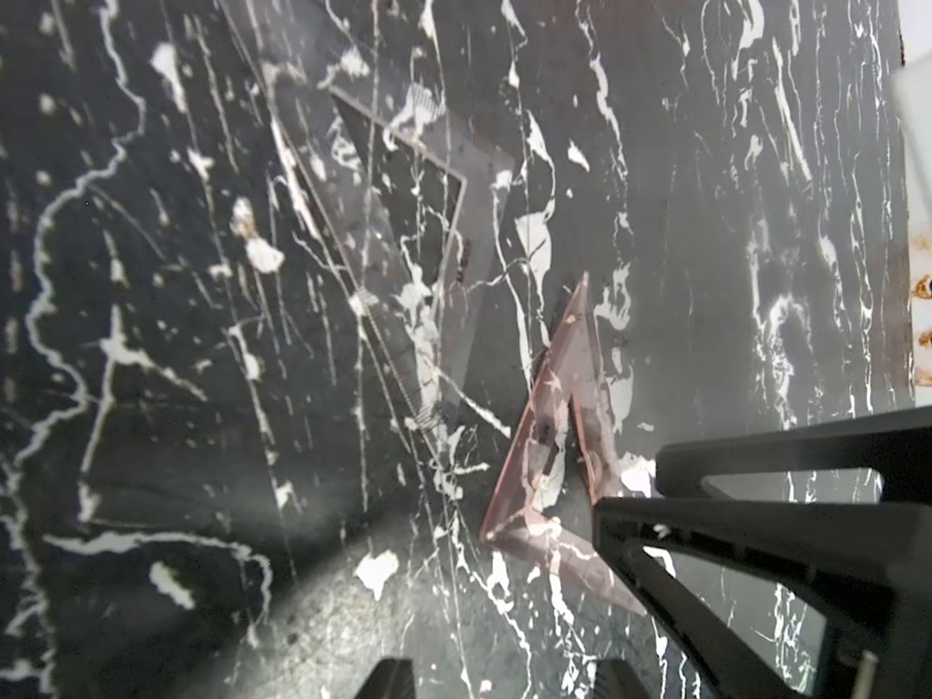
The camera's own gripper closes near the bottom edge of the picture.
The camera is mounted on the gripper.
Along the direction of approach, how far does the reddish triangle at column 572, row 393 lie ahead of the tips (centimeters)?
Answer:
Around 9.0 centimeters forward.
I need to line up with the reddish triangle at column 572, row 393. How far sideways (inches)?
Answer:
Just about 0.9 inches to the right.
